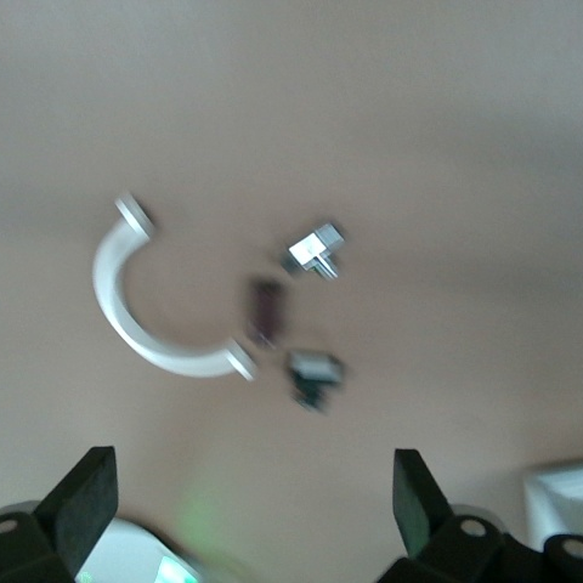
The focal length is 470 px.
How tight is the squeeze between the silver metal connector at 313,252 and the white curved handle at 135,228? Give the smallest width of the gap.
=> 8.9 cm
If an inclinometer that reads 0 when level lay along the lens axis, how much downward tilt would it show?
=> 64°
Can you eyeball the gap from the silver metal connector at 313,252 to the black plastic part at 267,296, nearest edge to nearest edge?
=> 1.5 cm
